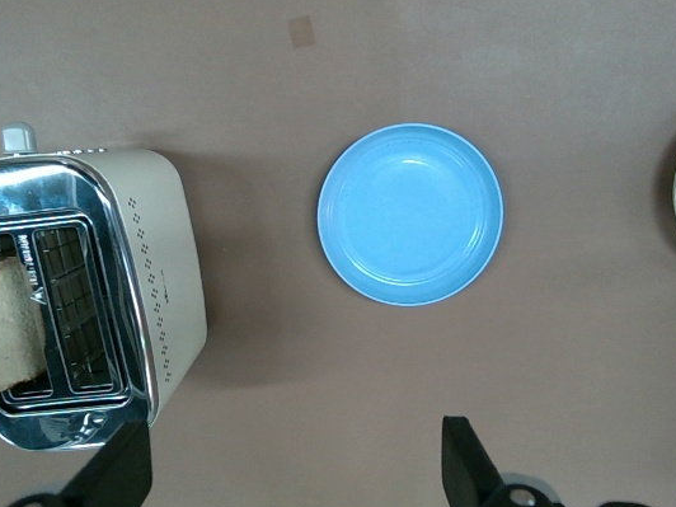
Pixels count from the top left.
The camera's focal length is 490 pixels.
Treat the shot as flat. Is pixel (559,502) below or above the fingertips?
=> below
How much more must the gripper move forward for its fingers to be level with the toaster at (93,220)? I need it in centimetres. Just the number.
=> 21.5
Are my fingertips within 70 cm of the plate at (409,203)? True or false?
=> true
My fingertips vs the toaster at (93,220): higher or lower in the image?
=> lower
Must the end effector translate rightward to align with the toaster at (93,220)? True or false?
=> false
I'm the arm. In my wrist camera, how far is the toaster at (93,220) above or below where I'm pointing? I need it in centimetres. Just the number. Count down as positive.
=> -6.0
